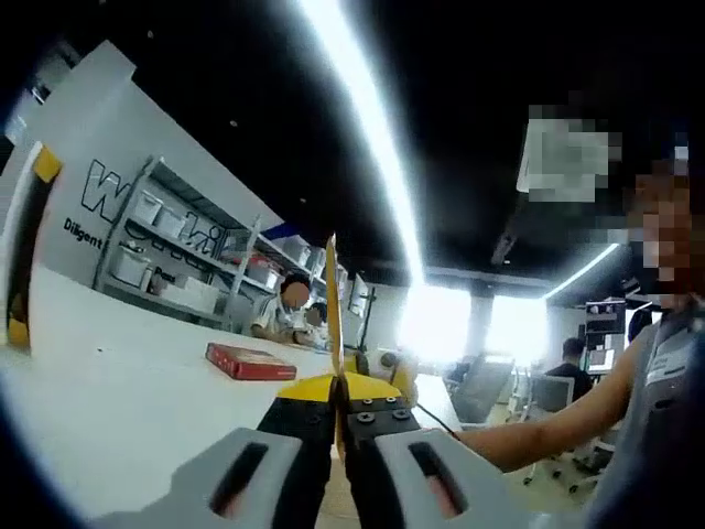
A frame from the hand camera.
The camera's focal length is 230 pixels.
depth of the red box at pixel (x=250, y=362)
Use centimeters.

53.7 centimeters.

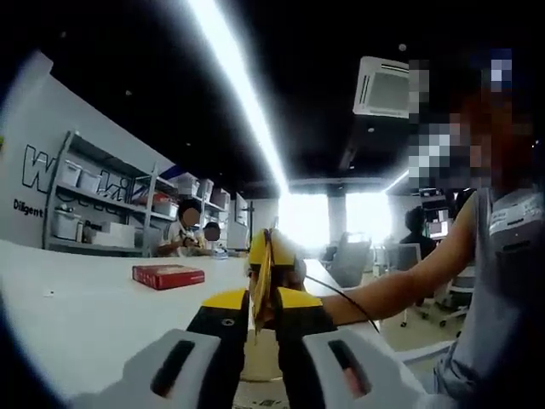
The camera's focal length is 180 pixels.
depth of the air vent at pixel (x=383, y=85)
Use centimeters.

139.8 centimeters.

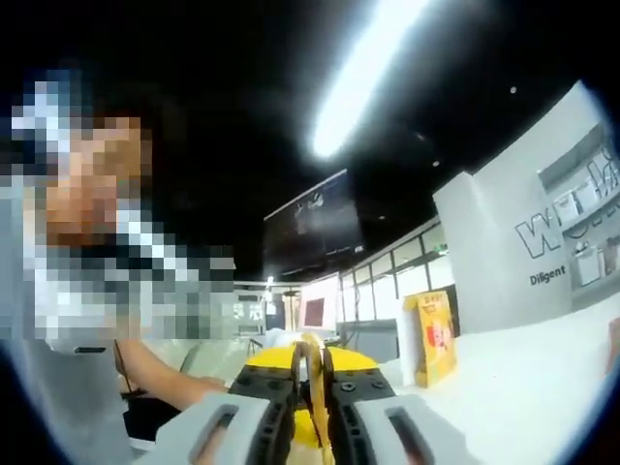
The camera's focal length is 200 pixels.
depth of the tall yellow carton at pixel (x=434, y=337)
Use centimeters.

41.4 centimeters.

